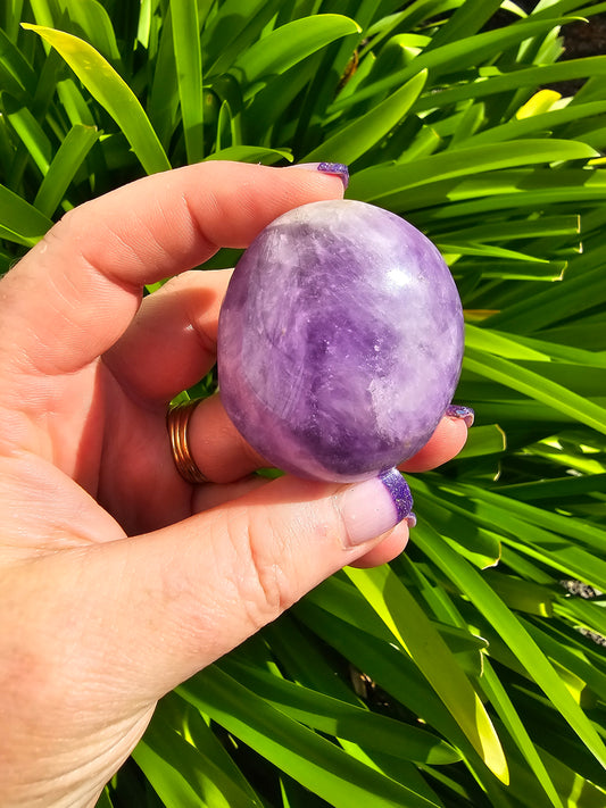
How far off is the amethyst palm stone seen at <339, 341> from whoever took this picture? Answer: 0.211 m
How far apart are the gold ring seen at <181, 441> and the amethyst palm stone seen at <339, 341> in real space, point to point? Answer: 0.087 m
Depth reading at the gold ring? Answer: 0.284 m
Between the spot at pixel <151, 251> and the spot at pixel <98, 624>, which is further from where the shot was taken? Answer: The spot at pixel <151, 251>
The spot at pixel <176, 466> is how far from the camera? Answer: 0.286 m
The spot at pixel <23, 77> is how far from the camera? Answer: 0.305 m
